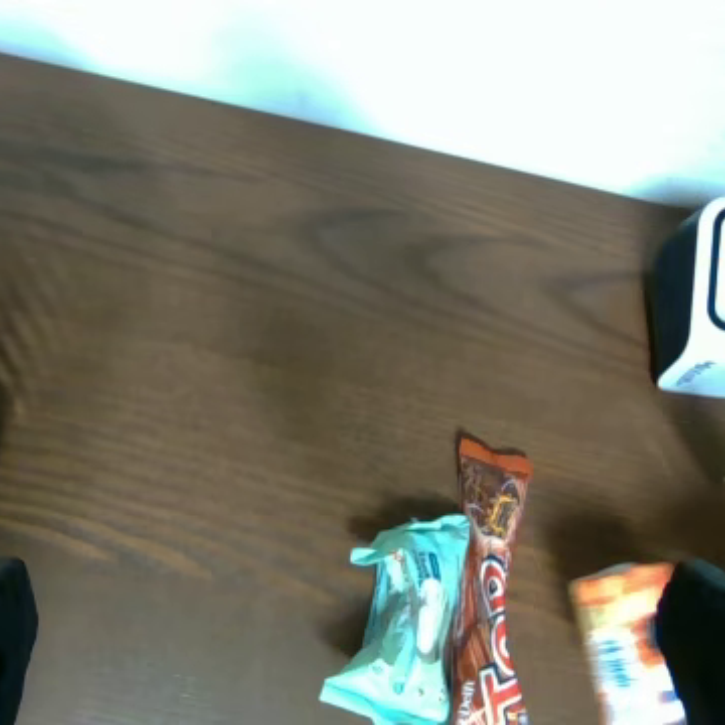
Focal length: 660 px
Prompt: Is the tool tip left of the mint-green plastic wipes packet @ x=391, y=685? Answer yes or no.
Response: yes

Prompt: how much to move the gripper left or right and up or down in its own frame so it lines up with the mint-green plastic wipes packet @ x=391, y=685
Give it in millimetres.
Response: Right by 25 millimetres / down by 235 millimetres.

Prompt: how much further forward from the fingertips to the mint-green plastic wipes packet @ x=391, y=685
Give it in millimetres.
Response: Approximately 166 millimetres.

